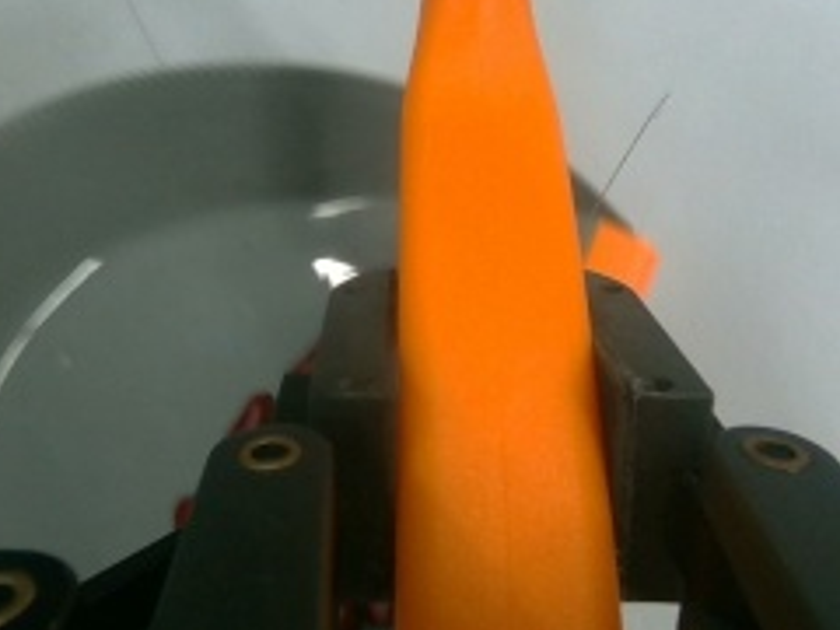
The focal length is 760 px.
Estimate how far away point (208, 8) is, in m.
0.248
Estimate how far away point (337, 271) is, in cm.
19.2
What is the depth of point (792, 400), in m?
0.167
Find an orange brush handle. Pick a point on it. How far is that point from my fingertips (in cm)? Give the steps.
Where the fingertips would meet: at (468, 334), depth ~ 11.2 cm
Orange brush handle: at (505, 579), depth ~ 7.4 cm
Forward = object depth - fingertip depth = 7.4 - 11.2 = -3.8 cm
Right of the fingertips ~ 0.1 cm
Down from the fingertips ~ 2.2 cm
Distance = sqrt(forward**2 + right**2 + down**2) = sqrt((-3.8)**2 + 0.1**2 + 2.2**2) = 4.4 cm
